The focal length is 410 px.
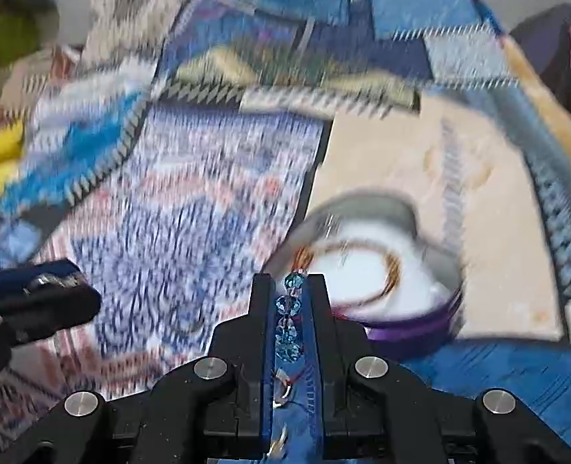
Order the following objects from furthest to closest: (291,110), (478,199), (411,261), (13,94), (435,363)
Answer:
(13,94) → (291,110) → (478,199) → (411,261) → (435,363)

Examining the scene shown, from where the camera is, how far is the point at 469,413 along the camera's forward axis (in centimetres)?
7.2

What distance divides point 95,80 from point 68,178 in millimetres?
345

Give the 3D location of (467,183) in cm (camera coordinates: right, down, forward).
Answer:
(13.0, -3.2, 27.3)

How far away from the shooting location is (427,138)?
0.317 meters

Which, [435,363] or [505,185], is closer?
[435,363]

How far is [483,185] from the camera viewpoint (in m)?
0.270

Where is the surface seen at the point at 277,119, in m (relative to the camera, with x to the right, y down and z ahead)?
(-0.007, -0.095, 0.339)

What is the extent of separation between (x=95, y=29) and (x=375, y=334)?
0.727m

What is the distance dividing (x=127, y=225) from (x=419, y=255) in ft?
0.661

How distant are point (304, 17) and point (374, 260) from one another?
0.632 m

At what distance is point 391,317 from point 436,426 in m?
0.112

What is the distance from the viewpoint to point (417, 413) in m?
0.070

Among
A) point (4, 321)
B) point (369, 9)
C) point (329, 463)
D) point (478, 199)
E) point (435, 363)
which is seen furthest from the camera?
point (369, 9)

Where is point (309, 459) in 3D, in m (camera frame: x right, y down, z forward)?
(0.011, 0.103, 0.166)

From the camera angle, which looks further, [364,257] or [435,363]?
[364,257]

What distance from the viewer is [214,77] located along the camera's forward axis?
14.83 inches

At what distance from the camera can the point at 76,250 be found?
0.264 metres

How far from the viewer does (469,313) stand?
20.4 centimetres

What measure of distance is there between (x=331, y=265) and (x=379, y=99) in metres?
0.193

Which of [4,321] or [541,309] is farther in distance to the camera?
[541,309]

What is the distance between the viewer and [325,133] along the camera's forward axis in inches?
13.06

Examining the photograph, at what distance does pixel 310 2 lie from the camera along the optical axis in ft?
2.484
